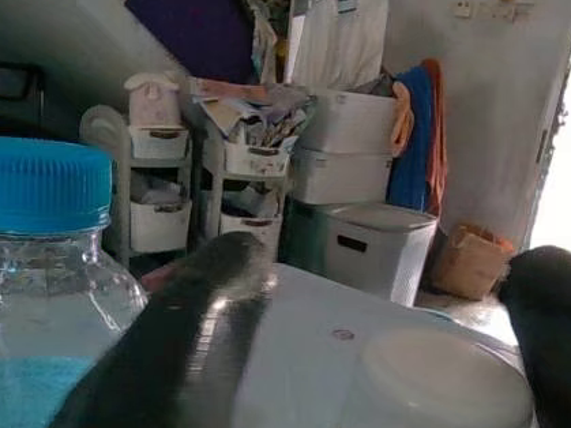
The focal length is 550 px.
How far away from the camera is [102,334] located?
0.136 m

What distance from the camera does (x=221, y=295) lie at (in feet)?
0.252

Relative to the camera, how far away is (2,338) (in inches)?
5.17

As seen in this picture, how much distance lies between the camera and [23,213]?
0.126 metres

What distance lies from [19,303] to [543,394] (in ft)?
0.376

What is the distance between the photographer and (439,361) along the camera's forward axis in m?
0.081

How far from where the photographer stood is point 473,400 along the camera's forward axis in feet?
0.240

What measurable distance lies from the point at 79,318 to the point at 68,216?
2.5 centimetres

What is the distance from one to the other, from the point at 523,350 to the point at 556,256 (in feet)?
0.052

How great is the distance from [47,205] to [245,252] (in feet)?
0.193

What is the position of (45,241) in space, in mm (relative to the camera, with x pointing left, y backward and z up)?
(55, -132, -7)

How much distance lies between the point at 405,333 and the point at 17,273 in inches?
3.69

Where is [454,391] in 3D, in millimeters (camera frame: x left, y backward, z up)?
(-24, -74, -25)

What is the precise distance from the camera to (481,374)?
3.10 inches

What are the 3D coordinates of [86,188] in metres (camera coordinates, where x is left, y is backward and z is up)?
(0.045, -0.132, 0.006)

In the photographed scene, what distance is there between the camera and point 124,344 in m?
0.067

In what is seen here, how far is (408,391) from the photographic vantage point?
0.243ft
